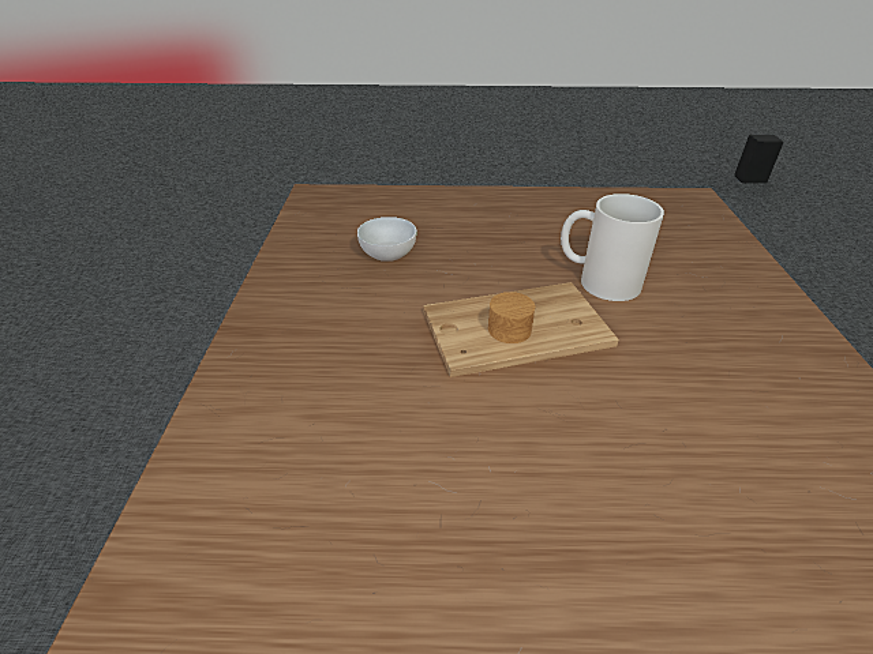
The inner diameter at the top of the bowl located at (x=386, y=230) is 8 centimeters.
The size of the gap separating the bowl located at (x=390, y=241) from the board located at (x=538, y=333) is 11 centimeters.
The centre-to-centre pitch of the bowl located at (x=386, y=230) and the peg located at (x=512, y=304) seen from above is 24 centimeters.
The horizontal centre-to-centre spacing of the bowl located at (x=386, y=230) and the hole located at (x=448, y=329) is 21 centimeters.
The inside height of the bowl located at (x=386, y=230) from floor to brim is 3 centimeters.
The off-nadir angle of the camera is 51°.
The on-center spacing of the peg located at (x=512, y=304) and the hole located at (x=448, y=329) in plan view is 7 centimeters.
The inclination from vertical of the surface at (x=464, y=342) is 90°.
